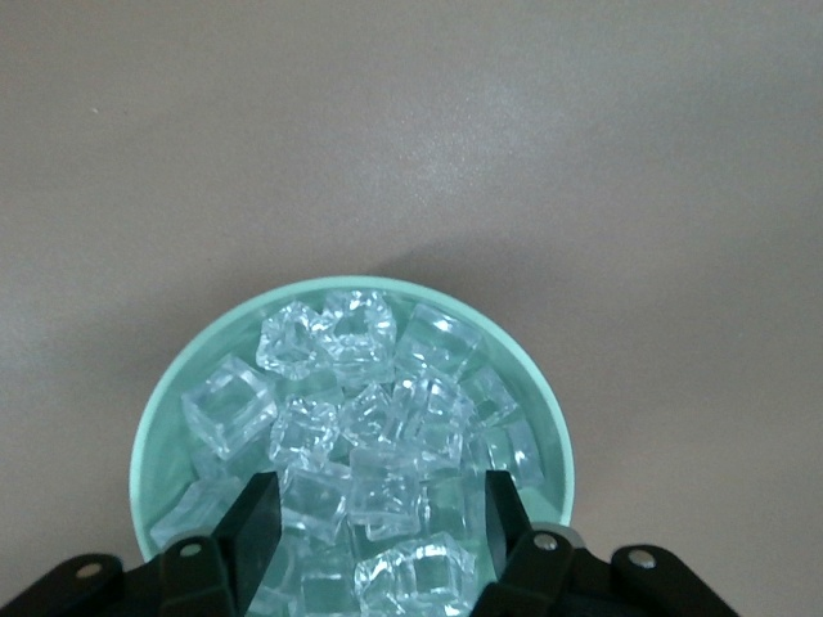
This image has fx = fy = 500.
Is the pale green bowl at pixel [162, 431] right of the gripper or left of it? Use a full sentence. Measured against the claw, the pale green bowl at pixel [162, 431] lies left.
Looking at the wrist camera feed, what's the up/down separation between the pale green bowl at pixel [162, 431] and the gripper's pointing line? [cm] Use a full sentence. The gripper's vertical error to the pale green bowl at pixel [162, 431], expressed in its own frame, is 2.3 centimeters up.
